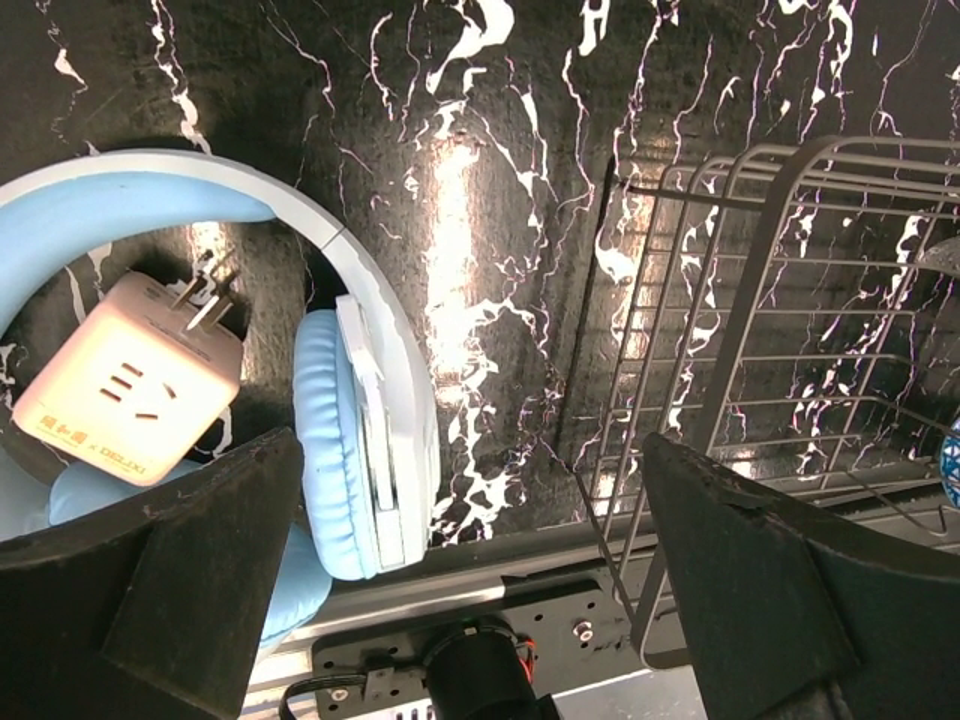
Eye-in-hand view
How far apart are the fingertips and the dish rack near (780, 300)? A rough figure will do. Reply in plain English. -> Distance from the fingertips to the dish rack near (780, 300): 291 millimetres.
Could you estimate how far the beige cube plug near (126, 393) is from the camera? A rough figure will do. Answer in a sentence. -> The distance from the camera to the beige cube plug near (126, 393) comes out to 210 millimetres.
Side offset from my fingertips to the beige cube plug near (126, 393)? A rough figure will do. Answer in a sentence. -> The side-to-side move that centers the gripper on the beige cube plug near (126, 393) is 127 millimetres left.
